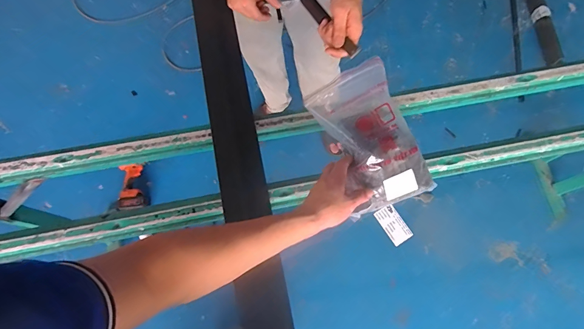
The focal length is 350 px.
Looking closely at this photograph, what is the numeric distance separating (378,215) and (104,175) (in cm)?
135.0

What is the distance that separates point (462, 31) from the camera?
1976 mm

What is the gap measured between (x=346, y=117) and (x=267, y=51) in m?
0.67

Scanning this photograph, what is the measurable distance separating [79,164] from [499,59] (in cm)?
206.4

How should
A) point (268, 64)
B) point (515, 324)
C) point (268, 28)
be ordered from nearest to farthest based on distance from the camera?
point (268, 28)
point (268, 64)
point (515, 324)

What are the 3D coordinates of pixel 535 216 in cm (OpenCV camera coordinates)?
(107.6, 23.0, 156.0)

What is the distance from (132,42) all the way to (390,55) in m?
1.31

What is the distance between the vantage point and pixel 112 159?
2.324ft

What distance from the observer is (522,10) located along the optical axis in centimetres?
189.0

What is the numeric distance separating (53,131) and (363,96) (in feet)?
5.35

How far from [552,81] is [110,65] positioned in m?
1.81

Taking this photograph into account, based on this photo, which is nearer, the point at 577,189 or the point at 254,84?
the point at 254,84

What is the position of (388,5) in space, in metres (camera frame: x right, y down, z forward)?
(0.526, -0.868, 1.928)

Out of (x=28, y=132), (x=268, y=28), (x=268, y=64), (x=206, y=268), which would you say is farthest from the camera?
(x=28, y=132)

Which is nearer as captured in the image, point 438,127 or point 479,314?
point 479,314

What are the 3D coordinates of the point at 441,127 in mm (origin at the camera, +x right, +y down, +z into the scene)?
(725, -178, 1710)

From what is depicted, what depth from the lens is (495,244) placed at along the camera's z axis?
1.54 m

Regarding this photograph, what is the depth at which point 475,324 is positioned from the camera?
1.45 m

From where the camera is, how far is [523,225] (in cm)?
158.5

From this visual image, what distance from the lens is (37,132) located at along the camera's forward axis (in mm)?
1672

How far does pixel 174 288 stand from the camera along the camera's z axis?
416mm

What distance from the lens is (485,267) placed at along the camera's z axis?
1519mm
